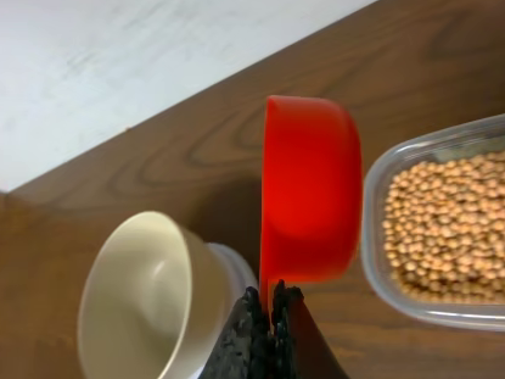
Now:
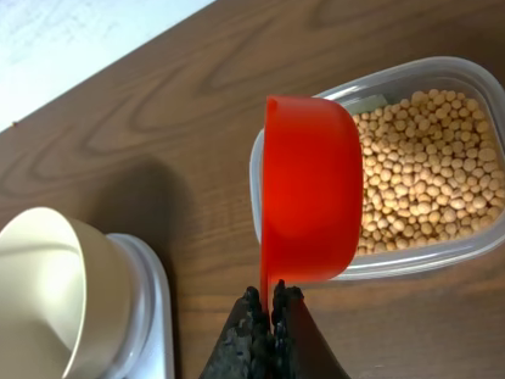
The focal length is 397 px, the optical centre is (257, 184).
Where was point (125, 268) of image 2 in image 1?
[223, 279]
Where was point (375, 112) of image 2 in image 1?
[503, 153]
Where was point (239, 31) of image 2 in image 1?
[350, 56]
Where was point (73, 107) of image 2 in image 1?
[182, 119]
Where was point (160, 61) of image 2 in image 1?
[268, 81]
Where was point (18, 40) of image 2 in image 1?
[144, 57]
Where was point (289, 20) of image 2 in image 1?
[405, 48]
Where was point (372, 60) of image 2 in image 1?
[498, 94]
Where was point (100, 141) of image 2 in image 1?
[204, 153]
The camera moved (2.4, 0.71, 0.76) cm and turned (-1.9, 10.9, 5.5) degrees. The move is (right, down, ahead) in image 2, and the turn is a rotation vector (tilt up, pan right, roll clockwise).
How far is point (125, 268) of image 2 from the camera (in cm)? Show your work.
In image 1: (223, 279)
Lens distortion: small
With the camera's turn undone = (223, 279) rotated by (1.9, -10.9, -5.5) degrees = (154, 275)
Parallax in x = 154 - 125 = 29 px
Pixels from centre = 154 - 257 = -103 px
Depth = (focal length · move right - pixels from centre · move ahead) / parallax = (397 · 2.4 - (-103) · 0.76) / 29 = (952.8 - (-78.28)) / 29 = 1031.08 / 29 = 35.6 cm
